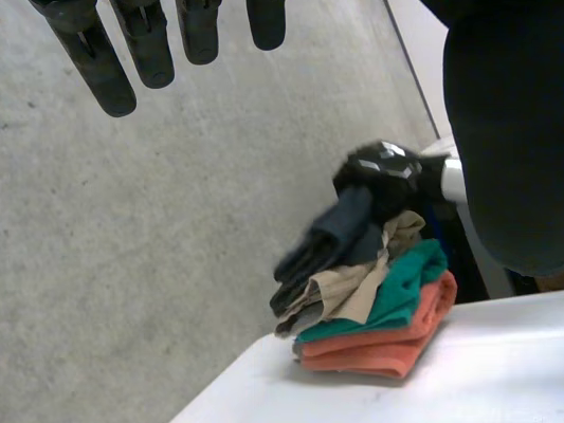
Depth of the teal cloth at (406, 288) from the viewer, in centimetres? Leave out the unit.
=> 56.1
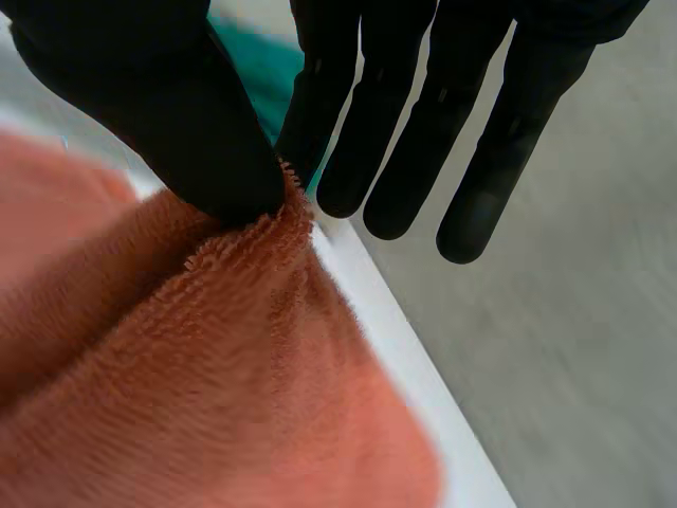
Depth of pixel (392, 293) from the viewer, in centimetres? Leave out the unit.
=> 64.8
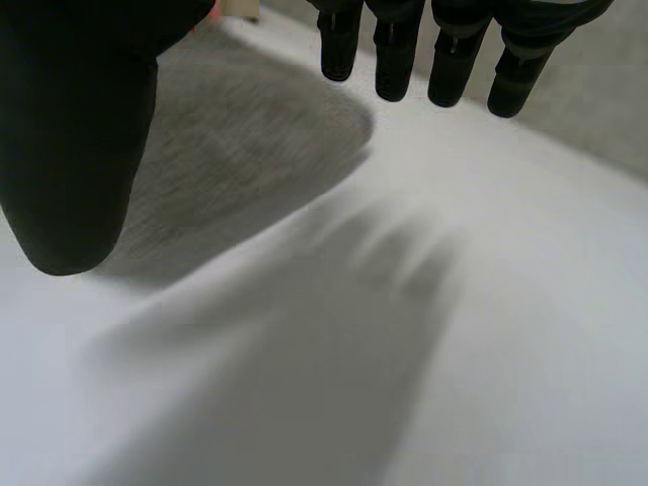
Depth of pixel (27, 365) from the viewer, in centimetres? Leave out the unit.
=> 13.1
